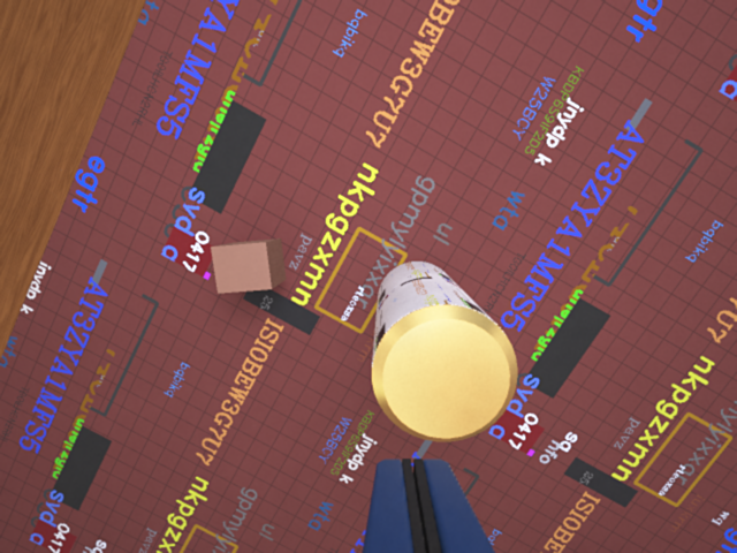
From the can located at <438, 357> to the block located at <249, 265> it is 14.3 cm.
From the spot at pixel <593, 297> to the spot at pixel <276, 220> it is 22.3 cm.
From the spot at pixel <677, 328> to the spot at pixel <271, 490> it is 31.6 cm.
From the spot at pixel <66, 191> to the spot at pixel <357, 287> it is 129.1 cm.
